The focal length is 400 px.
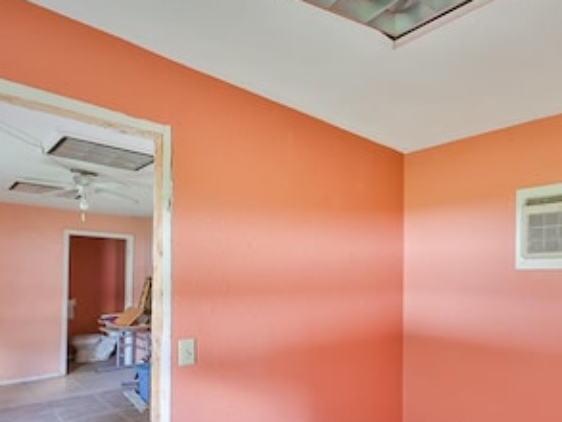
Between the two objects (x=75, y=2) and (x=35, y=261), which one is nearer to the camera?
(x=75, y=2)

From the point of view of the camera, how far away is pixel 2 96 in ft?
5.20

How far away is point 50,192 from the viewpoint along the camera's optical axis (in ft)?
16.6

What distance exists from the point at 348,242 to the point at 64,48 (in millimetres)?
1515

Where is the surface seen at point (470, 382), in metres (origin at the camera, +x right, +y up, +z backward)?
(1.19, -1.07, -2.13)

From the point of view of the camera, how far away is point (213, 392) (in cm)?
181

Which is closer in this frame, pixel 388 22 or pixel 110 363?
pixel 388 22

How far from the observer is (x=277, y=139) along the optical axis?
7.19ft

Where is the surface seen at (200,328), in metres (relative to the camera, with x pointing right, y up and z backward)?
(-0.31, -0.53, -1.82)

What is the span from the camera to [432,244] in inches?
99.3

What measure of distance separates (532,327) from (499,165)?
967 millimetres

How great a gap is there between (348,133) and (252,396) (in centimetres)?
161

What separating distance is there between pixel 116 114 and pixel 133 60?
233 millimetres

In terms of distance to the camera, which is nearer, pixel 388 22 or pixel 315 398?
pixel 388 22

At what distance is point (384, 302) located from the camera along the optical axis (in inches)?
99.7

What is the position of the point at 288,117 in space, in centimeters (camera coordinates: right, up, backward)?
(10, 46, -226)

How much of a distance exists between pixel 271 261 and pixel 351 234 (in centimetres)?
61

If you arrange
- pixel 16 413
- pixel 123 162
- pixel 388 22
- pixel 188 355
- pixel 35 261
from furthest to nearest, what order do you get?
1. pixel 35 261
2. pixel 16 413
3. pixel 123 162
4. pixel 188 355
5. pixel 388 22

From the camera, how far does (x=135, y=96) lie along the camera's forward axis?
181cm

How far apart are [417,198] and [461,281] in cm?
68

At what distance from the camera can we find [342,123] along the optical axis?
95.9 inches

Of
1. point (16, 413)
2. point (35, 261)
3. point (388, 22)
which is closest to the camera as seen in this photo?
point (388, 22)

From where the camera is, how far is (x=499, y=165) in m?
2.20
